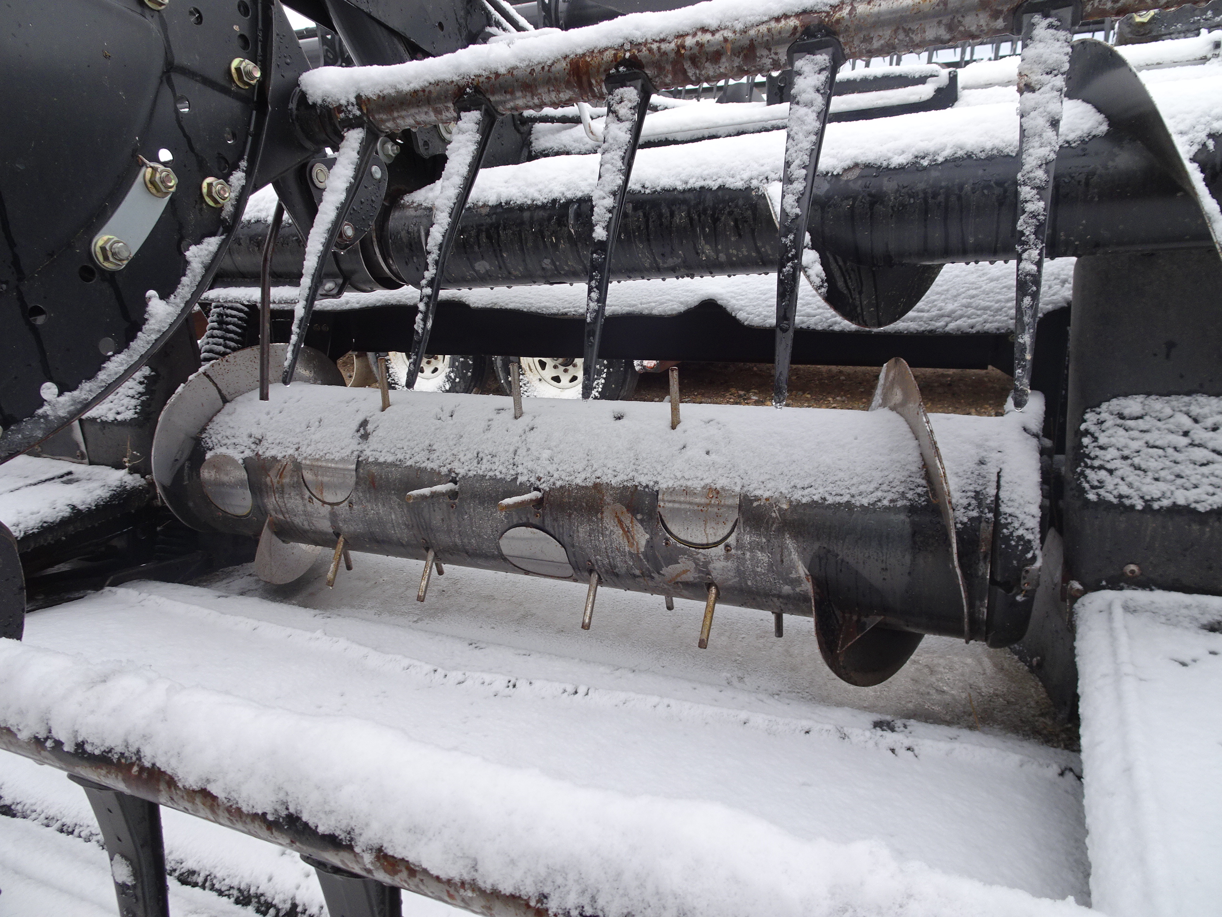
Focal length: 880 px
1. Given 200 centimeters, is the black reel tine seen at (611, 199) nearer the camera than that?
(A) Yes
(B) No
A
2. Estimate the distance between the camera and the snow-dusted metal bar seen at (1036, 176).
(A) 122.1 centimeters
(B) 70.9 centimeters
B
3. Determine whether the surface at (893, 155) is located at a distance greater than 150 centimeters from the camera.
(A) Yes
(B) No
B
4. what depth is the surface at (466, 474) at
(A) 47.9 centimeters
(B) 201.5 centimeters
(C) 413.1 centimeters
(D) 98.3 centimeters
D
